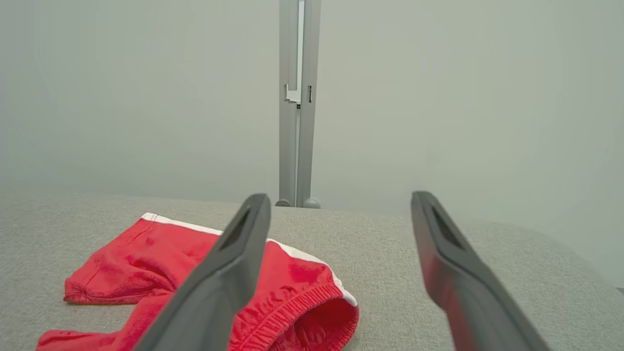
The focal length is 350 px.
Q: Estimate the camera's range to the post.
A: 708 millimetres.
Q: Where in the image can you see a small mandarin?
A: No small mandarin visible.
